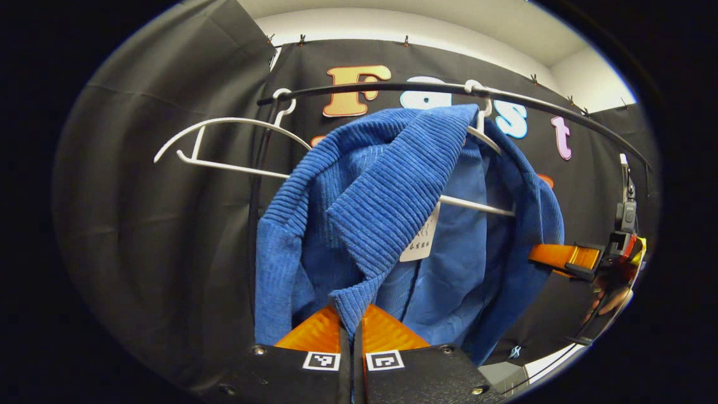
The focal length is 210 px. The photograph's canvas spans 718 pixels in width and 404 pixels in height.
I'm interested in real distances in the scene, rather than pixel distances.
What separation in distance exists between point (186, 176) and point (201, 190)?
0.08 meters

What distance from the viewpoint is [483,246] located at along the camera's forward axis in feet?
0.77

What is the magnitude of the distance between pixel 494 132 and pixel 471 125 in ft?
0.14

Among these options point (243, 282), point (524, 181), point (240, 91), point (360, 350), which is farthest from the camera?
point (243, 282)

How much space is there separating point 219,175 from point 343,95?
1.928 feet

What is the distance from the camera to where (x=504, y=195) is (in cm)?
23.5

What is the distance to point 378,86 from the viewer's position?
252mm

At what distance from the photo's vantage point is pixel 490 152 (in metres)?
0.23

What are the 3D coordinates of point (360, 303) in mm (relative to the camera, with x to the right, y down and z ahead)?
(1, 63, 99)

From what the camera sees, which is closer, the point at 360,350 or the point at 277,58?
the point at 360,350

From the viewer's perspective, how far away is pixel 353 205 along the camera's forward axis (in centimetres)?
10.3

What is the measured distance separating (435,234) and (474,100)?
2.601ft

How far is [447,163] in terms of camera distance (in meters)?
0.11

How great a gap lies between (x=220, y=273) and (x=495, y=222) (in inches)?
33.44

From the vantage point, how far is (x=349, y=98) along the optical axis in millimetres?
706

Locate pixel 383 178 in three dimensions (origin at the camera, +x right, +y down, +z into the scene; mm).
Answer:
(13, -14, 106)

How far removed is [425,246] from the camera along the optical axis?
0.20m

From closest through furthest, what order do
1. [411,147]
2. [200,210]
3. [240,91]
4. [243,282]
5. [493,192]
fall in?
[411,147]
[493,192]
[200,210]
[240,91]
[243,282]

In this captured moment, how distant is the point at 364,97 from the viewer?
0.70 metres

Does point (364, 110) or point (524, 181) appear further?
point (364, 110)

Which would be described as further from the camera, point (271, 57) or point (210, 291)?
point (271, 57)

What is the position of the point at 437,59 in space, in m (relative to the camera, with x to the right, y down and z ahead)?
(0.373, -0.756, 0.677)

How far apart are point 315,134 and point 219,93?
1.403ft
